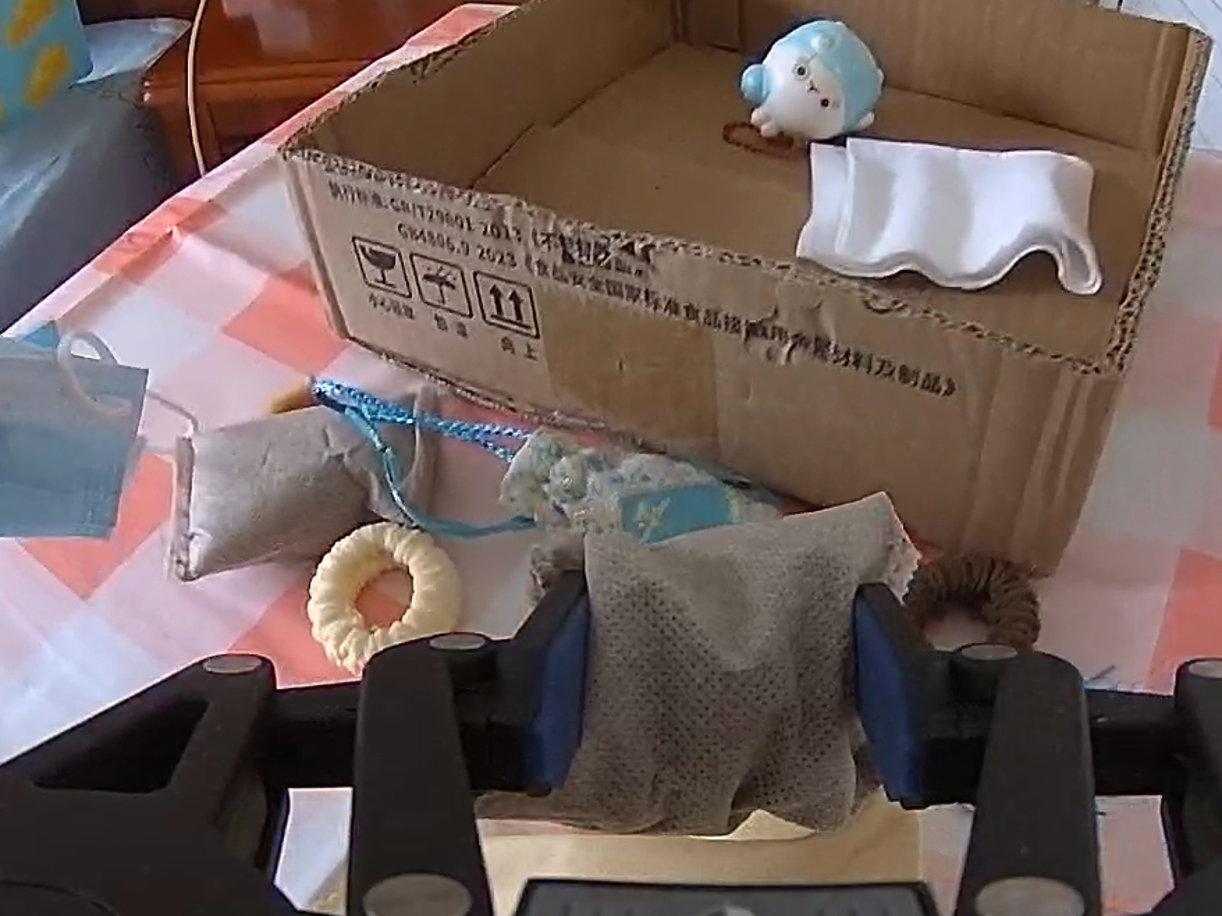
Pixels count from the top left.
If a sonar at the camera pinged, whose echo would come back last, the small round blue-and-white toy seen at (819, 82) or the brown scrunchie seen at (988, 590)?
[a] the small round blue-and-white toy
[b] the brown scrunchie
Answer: a
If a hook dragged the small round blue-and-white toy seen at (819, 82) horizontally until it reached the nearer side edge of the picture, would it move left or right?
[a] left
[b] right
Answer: b
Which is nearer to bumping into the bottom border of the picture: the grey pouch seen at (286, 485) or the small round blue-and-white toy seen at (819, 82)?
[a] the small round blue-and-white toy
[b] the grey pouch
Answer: b
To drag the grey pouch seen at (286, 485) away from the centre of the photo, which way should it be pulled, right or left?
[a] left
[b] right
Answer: a
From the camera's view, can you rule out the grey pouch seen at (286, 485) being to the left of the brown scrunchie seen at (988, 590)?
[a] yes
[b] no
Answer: b
